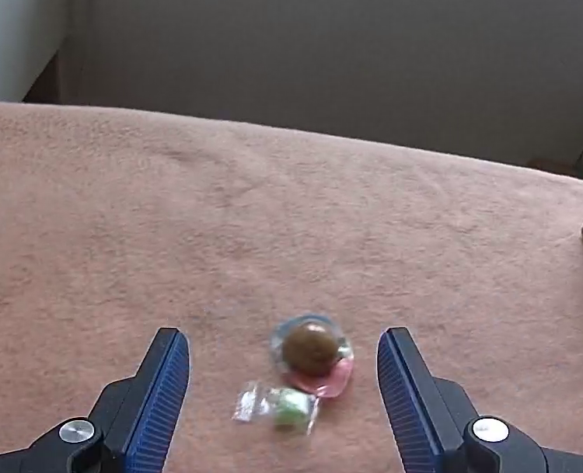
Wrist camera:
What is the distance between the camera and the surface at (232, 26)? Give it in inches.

27.7 inches

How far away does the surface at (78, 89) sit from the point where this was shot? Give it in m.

0.757 meters

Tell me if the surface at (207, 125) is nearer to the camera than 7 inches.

nope

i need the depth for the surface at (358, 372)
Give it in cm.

23.8 centimeters

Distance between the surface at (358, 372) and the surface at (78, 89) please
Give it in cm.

73.7 centimeters

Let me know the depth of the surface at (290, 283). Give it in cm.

26.9 centimeters

